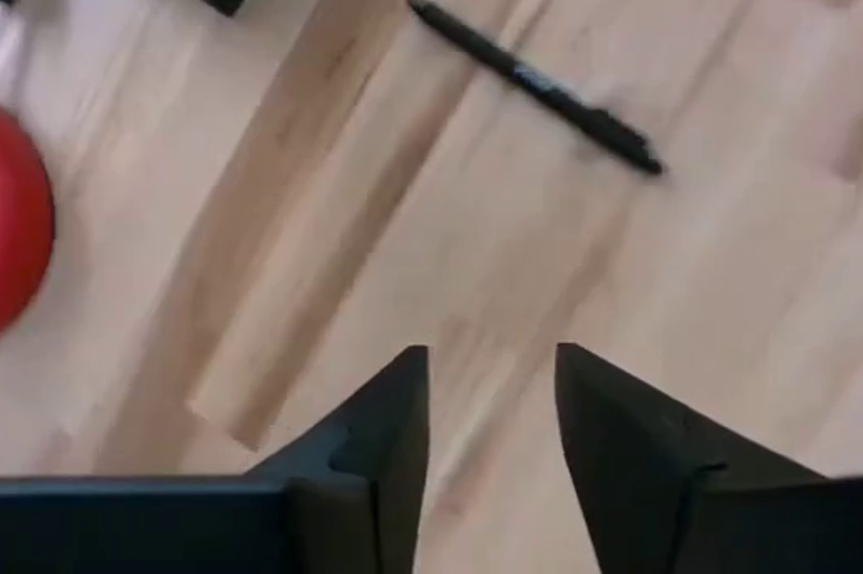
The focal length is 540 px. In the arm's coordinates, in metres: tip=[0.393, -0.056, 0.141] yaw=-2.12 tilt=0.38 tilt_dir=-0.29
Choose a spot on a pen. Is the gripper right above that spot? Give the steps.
Pen: pixel (535, 86)
Where the gripper would land: (505, 322)
Gap right in the image: about 0.013 m
Gap up in the image: about 0.110 m
Image right, in the arm's axes = (cos(yaw), sin(yaw)) = (cos(-2.12), sin(-2.12)) = (-0.522, -0.853)
Image up, in the arm's axes = (-sin(yaw), cos(yaw)) = (0.853, -0.522)
Move = gap right * image right + gap up * image up = 0.013 * (-0.522, -0.853) + 0.110 * (0.853, -0.522) = (0.087, -0.069) m
Target = tip + move = (0.393, -0.056) + (0.087, -0.069) = (0.480, -0.125) m
Length of the move = sqrt(0.087^2 + (-0.069)^2) = 0.111 m
Lined up (within 0.02 m)? 0.111 >= 0.02, so no
